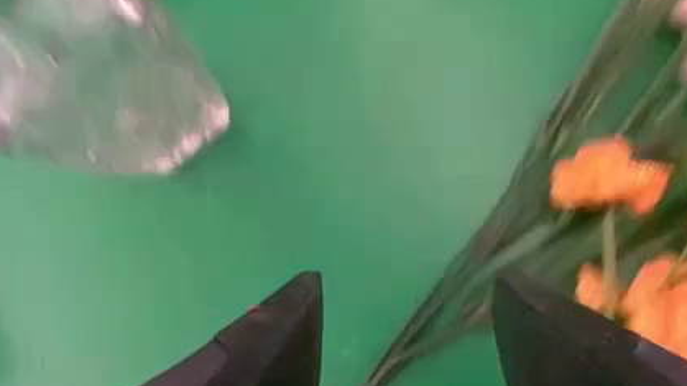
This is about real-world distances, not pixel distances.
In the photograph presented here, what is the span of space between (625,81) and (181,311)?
0.196 m

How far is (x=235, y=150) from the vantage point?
23.5 centimetres

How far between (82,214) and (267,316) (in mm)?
199

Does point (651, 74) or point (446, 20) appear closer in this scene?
point (651, 74)

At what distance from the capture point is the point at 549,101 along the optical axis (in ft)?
0.669

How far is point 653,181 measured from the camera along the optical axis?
16.3cm

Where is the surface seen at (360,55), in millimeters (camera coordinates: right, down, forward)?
(8, -59, 230)

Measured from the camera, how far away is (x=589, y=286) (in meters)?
0.174

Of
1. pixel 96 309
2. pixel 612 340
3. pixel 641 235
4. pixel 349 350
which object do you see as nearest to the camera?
pixel 612 340

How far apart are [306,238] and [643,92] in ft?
0.453

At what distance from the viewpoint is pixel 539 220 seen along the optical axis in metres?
0.191

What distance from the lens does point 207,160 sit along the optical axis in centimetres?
23.7

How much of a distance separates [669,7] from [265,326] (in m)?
0.194

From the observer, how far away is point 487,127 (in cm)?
20.8

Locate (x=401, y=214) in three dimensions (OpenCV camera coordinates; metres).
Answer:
(0.023, 0.008, 0.208)

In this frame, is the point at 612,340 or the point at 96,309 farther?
the point at 96,309

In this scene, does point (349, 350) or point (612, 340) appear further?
point (349, 350)

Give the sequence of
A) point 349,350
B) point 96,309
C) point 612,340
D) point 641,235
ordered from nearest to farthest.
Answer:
point 612,340 → point 641,235 → point 349,350 → point 96,309

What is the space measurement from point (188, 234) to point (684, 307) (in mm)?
186

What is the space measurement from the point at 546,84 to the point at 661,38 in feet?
0.142

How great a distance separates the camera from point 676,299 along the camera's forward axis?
15.7 cm

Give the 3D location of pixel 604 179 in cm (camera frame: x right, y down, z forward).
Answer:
(8.5, -0.4, 17.0)

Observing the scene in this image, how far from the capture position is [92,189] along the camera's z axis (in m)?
0.250
